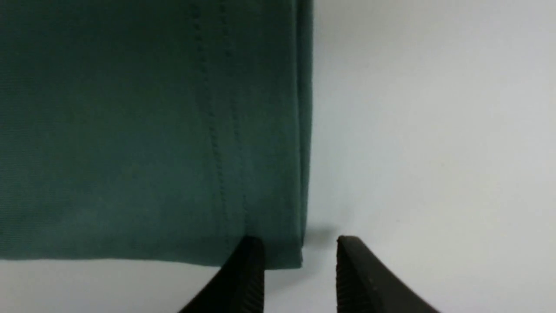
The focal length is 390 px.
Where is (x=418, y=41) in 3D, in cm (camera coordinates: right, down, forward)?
(3.3, -3.0, 9.7)

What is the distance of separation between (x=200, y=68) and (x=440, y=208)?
86 millimetres

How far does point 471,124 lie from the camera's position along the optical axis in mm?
111

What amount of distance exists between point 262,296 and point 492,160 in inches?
3.10

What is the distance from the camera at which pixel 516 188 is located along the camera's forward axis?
0.12 meters

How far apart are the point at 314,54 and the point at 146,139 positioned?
0.05m

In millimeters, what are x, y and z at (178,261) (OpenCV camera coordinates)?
(-37, 34, 136)

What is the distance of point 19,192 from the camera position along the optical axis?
12.0 cm

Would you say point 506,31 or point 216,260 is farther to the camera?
point 216,260

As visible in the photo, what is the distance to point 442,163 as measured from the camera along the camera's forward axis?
11.8cm

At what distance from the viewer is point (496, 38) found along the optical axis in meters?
0.10

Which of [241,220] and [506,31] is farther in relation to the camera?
[241,220]

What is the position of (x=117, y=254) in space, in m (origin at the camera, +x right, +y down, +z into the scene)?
(-0.057, 0.031, 0.135)

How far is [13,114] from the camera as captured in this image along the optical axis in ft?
0.35

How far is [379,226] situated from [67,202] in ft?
0.33

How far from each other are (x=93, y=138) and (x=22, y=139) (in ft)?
0.07

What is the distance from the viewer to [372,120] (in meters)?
0.11

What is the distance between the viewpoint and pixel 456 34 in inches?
3.80

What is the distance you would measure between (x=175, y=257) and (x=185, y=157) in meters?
0.04

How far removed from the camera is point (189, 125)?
4.27 inches

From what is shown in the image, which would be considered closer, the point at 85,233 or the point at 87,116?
the point at 87,116
